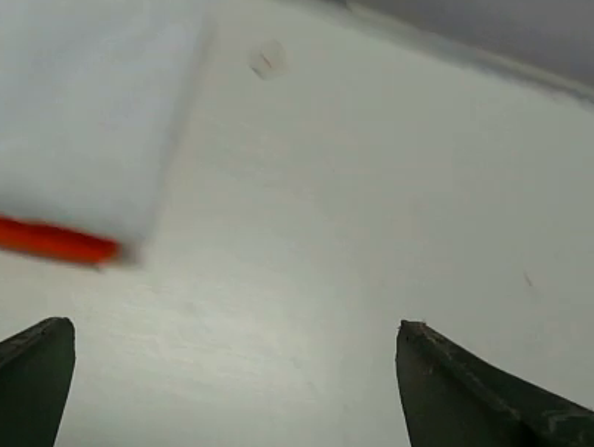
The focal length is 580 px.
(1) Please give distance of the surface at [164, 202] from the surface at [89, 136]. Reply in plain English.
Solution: Roughly 6.8 centimetres.
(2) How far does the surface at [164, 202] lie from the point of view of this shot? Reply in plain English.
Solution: Its depth is about 39.4 centimetres.
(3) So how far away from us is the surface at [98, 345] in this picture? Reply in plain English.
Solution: 35.4 centimetres from the camera.
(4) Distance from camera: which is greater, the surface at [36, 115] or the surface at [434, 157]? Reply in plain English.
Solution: The more distant is the surface at [434, 157].
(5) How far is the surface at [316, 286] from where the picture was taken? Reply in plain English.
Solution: It's 41.0 centimetres away.
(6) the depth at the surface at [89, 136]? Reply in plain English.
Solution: The depth is 35.2 centimetres.
